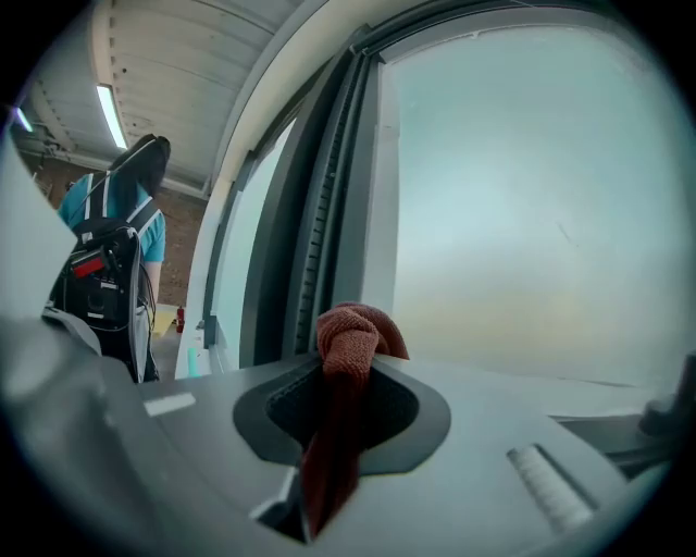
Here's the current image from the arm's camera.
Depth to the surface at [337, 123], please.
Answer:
18.8 cm.
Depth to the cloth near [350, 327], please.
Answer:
9.3 cm.
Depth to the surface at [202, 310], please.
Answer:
189.9 cm.
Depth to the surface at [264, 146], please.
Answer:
134.6 cm.
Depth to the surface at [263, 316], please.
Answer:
17.0 cm.
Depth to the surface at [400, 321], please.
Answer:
17.5 cm.
